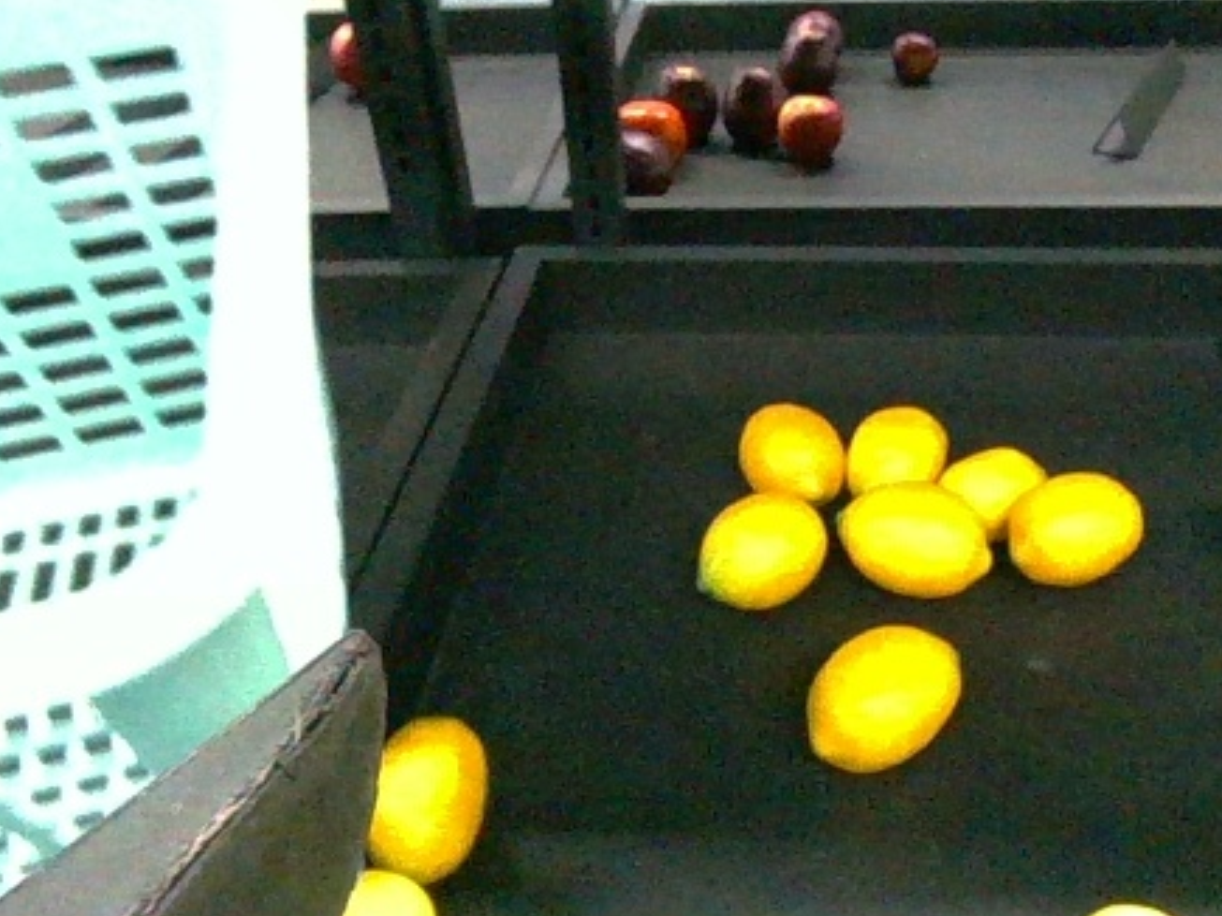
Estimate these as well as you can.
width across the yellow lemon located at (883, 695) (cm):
9
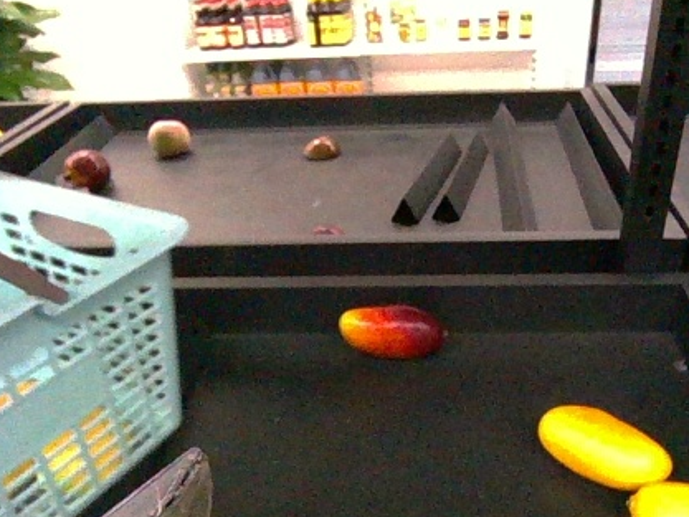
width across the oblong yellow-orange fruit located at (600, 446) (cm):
6
